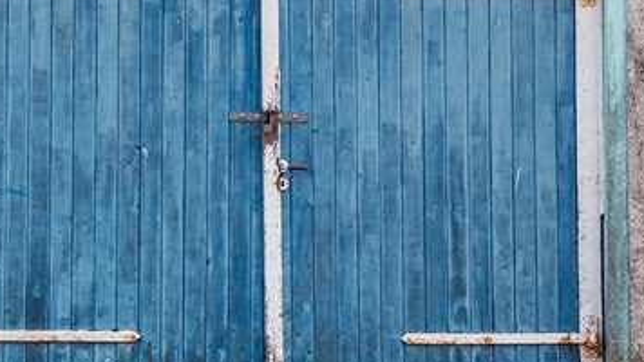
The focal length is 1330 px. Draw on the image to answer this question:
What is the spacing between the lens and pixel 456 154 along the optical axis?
5.90 m

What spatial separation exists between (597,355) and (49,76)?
268cm

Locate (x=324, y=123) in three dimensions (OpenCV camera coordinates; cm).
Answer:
(1, -25, 587)

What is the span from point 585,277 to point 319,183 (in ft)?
4.03

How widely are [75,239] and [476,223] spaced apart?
5.77ft

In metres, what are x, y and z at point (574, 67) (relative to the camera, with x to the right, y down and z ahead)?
(1.10, -0.50, 5.92)

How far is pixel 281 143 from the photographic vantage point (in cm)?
585

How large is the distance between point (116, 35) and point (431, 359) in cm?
198

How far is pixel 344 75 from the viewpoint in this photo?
587 cm

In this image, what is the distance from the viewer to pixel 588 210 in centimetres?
592

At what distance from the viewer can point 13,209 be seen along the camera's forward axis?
576 centimetres

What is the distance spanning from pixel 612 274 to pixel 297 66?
1.63 m

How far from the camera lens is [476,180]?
590cm

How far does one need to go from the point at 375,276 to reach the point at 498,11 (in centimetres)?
128

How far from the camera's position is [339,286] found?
5884mm

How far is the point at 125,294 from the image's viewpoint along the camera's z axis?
581cm

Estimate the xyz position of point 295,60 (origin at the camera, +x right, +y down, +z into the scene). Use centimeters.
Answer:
(-12, -53, 586)

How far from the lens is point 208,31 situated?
5.83m
